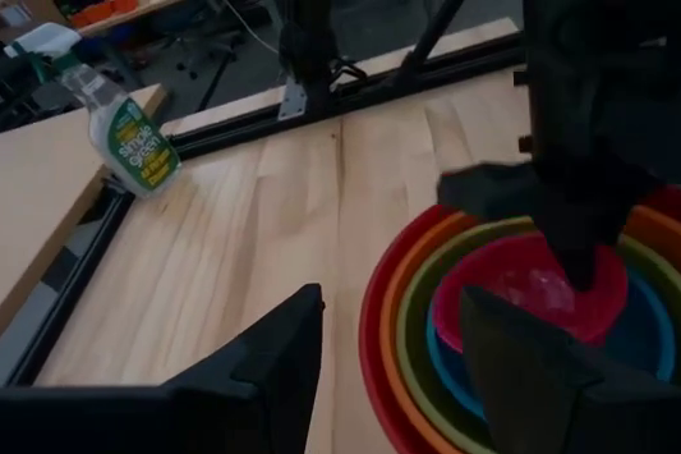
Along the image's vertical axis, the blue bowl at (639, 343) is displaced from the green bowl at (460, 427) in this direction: up.
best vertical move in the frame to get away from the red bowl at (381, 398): up
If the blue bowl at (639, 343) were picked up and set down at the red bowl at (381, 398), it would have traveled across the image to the left.
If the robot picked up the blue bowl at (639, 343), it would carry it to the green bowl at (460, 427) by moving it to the left in the frame.
